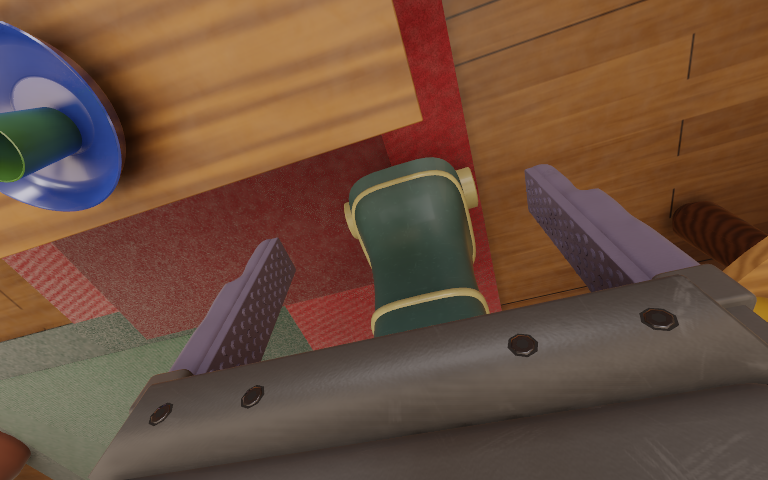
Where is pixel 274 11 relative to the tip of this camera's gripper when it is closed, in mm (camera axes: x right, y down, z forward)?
(-128, -246, 223)

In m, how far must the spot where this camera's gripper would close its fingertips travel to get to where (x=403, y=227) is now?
0.810

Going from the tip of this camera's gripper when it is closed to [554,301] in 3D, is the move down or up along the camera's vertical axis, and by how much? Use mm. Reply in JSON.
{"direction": "down", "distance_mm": 19}

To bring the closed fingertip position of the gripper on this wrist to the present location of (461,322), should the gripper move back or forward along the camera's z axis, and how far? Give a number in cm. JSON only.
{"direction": "back", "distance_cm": 8.8}

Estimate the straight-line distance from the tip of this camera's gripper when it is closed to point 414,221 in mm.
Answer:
810

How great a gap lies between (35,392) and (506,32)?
295.3 cm

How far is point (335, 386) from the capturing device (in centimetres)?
6.1

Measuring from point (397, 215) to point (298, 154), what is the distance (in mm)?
539

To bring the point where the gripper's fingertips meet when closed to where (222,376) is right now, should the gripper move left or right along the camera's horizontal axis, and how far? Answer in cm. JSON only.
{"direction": "left", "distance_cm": 4.1}

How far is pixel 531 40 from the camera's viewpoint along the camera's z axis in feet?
3.345

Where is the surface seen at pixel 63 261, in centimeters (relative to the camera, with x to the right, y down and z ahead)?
(-138.1, 9.3, 145.9)

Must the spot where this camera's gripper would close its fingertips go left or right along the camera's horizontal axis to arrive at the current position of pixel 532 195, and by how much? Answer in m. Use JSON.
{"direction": "right", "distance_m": 0.052}

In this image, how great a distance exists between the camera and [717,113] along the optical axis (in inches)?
44.08

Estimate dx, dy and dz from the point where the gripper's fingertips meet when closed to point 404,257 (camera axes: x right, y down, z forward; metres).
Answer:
(0.048, 0.054, 0.760)

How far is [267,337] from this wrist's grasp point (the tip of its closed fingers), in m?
0.072

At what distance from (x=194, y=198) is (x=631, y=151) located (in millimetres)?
1600

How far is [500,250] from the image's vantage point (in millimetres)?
1416

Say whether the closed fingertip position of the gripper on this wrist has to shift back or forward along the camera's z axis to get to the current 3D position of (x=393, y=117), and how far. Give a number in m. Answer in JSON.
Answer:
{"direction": "forward", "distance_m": 0.280}

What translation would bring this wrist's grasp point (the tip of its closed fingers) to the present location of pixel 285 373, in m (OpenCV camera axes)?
(-0.027, 0.034, -0.085)

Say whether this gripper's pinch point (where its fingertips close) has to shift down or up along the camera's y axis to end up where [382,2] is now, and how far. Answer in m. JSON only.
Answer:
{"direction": "up", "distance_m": 0.252}
